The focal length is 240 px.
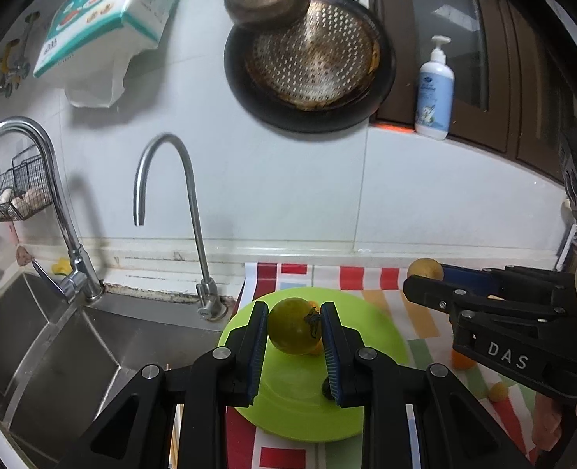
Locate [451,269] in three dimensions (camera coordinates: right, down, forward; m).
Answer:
(0.121, 0.025, 0.147)

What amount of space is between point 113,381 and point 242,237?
30.6 cm

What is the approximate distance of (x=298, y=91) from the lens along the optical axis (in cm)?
25.0

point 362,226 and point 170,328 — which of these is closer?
point 170,328

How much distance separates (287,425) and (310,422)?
2.2 centimetres

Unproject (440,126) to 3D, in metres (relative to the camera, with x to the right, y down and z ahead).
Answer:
(0.238, -0.175, 0.296)

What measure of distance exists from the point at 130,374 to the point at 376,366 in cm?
32.0

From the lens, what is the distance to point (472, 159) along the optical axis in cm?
30.5

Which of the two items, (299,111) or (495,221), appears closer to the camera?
(299,111)

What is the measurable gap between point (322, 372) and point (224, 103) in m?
0.365

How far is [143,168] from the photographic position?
0.469 ft

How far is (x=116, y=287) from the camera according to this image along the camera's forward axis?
0.362 meters

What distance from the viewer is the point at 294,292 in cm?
33.1

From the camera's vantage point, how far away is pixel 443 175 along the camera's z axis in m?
0.324

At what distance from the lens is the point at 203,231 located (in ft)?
1.266

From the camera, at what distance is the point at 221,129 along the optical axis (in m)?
0.310

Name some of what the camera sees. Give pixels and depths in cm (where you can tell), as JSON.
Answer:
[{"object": "lime-green plate", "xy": [375, 346]}, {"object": "steel sink", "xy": [63, 353]}, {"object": "soap bottle", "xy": [433, 89], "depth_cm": 26.9}, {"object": "brown fruit", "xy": [425, 270], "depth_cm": 15.2}, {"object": "yellow-green tomato", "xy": [293, 326], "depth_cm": 10.5}]
